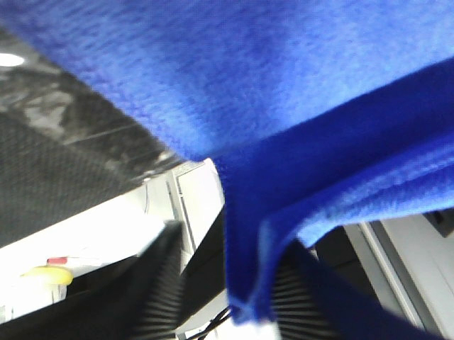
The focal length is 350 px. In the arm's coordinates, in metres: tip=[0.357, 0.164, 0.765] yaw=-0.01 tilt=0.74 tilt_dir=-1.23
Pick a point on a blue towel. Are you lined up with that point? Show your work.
Blue towel: at (317, 103)
Where the gripper would land, going straight down: (225, 246)
Error right in the image ≈ 0.034 m
Error up in the image ≈ 0.039 m
Image right, in the arm's axes = (cos(yaw), sin(yaw)) = (cos(-0.01), sin(-0.01)) = (1.000, -0.010)
Image up, in the arm's axes = (-sin(yaw), cos(yaw)) = (0.010, 1.000)
Move = error right · image right + error up · image up = 0.034 · (1.000, -0.010) + 0.039 · (0.010, 1.000) = (0.034, 0.039) m
New position = tip + move = (0.357, 0.164) + (0.034, 0.039) = (0.391, 0.203) m
Length of the move = √(0.034² + 0.039²) = 0.052 m
Lined up (within 0.02 m)? 0.052 ≥ 0.02, so no
